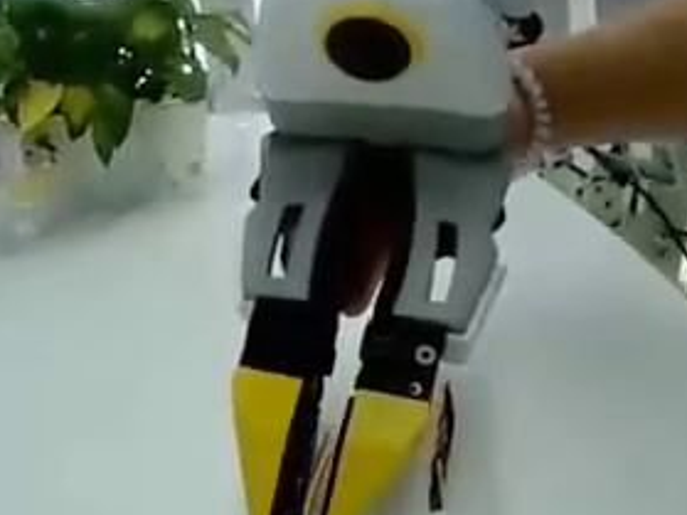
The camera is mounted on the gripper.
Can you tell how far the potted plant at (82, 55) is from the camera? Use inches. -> About 18.8 in.
